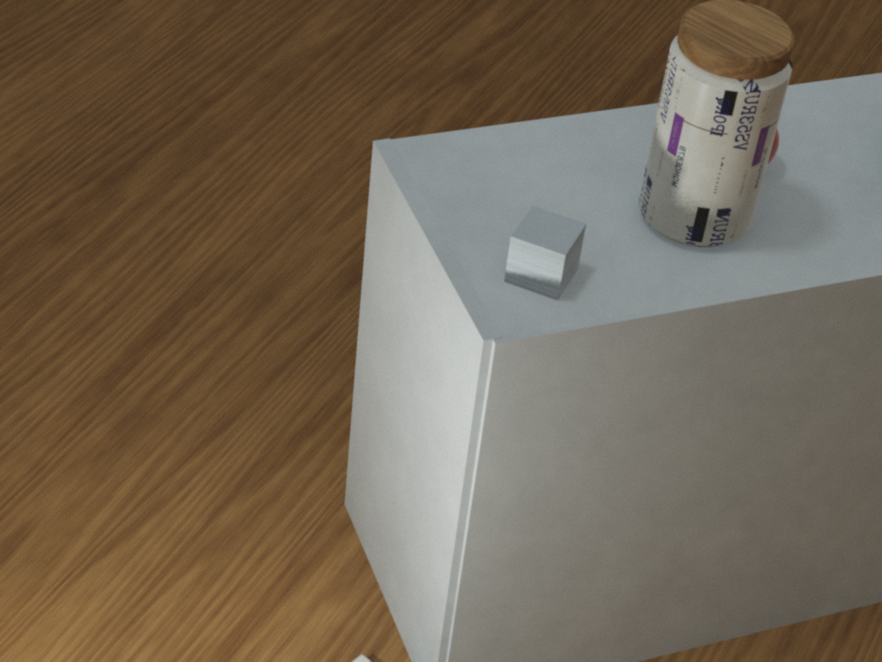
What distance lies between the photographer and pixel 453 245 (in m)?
1.060

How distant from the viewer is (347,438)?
1.412m

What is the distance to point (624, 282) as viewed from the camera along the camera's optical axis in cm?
104.8

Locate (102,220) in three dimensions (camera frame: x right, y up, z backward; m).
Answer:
(-0.307, 0.100, -1.593)

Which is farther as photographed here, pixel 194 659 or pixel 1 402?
pixel 1 402

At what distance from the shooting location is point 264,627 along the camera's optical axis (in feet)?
4.139

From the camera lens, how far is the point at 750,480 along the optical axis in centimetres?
117.0

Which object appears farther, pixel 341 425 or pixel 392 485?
pixel 341 425

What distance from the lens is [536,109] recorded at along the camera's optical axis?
5.879ft

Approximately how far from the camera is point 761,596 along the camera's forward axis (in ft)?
4.162

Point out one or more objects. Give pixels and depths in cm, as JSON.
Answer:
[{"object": "block", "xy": [545, 252], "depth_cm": 101.2}]

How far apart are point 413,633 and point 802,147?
16.89 inches

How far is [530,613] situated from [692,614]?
0.456ft

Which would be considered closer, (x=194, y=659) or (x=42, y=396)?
(x=194, y=659)

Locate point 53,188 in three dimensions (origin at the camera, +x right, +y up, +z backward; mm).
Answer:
(-358, 131, -1622)

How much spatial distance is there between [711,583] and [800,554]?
0.231 feet

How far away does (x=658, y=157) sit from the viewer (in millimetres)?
1055

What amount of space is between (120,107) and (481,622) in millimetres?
776
